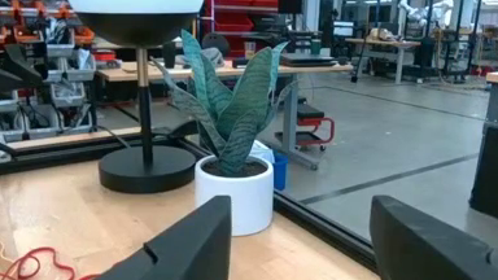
In the approach direction, what's the distance between the fingertips and the potted plant located at (232,113) (metres)? No need to be exact. Around 0.35 metres forward.
How far do I need to slide sideways to line up with the potted plant located at (232,113) (metres)? No need to be exact. Best guess: 0.04 metres to the left.
